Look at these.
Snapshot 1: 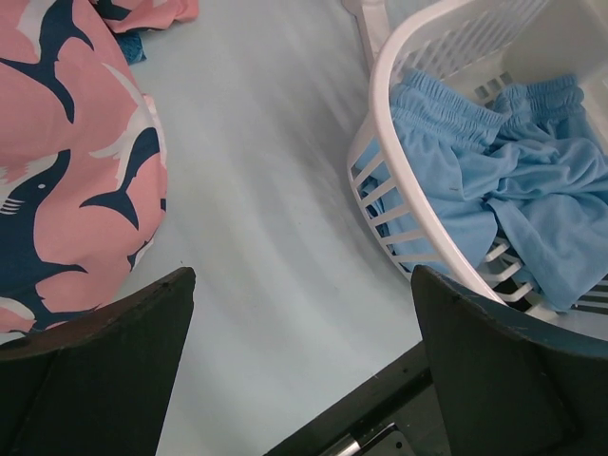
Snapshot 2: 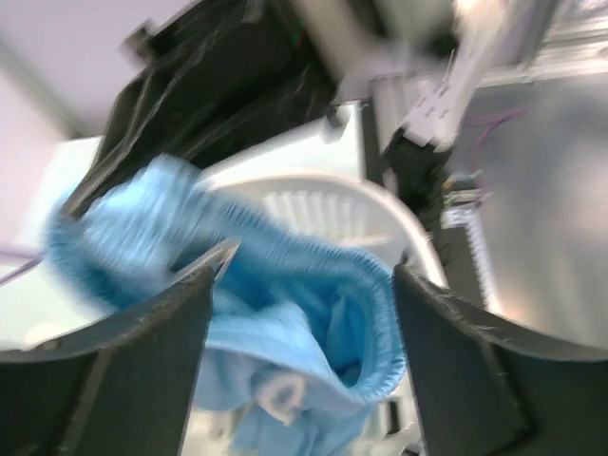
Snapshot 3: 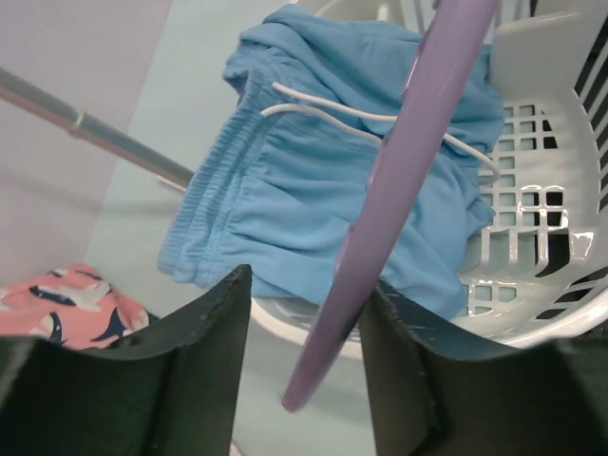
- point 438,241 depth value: 34.5 centimetres
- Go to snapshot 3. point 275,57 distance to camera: 37.9 centimetres
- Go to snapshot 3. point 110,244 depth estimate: 64.5 centimetres
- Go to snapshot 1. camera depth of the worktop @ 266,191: 39.1 centimetres
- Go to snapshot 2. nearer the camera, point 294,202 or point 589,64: point 294,202
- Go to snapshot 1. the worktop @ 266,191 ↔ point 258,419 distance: 22.6 centimetres
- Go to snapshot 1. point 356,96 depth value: 42.6 centimetres
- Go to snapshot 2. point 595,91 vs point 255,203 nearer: point 255,203
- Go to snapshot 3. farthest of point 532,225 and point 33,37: point 33,37
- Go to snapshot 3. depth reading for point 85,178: 66.1 centimetres
